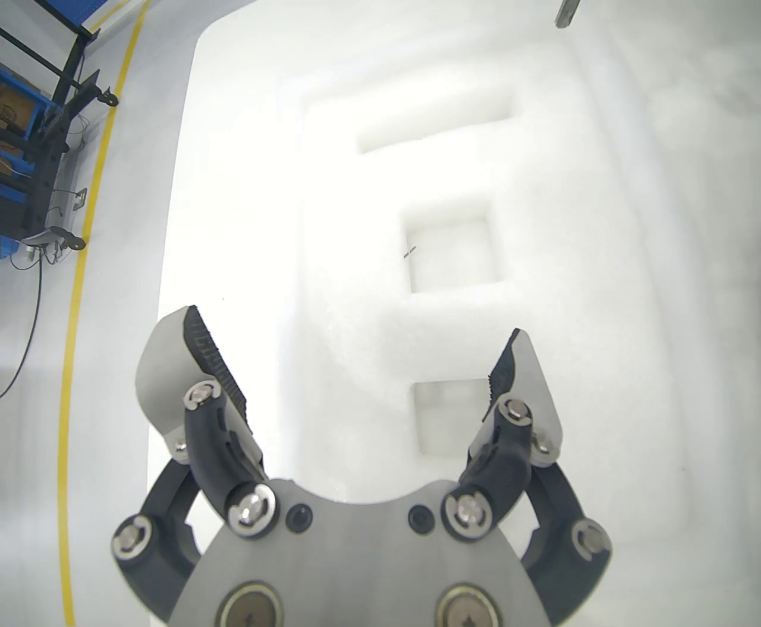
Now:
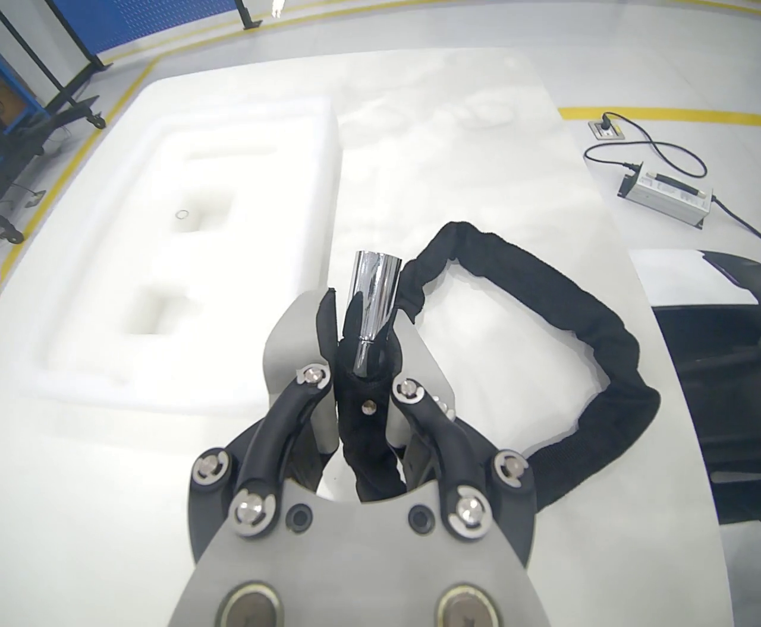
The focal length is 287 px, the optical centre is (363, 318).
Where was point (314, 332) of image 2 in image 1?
moved
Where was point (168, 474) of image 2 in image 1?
hidden
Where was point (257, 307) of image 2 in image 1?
[638, 419]
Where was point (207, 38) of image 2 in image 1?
out of view
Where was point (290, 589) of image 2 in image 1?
on the gripper
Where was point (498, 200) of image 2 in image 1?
out of view
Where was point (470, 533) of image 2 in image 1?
on the gripper
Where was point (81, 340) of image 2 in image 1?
[351, 478]
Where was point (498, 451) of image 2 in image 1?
on the gripper
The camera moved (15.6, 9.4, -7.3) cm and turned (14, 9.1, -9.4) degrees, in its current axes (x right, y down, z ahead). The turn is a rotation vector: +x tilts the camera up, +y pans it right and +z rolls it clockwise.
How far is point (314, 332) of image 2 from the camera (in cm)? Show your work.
Match in image 1: it moved, so can't triangulate
Depth ≈ 9.1 cm
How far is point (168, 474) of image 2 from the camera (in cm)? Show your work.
Match in image 1: hidden, so can't triangulate
Depth ≈ 17.8 cm
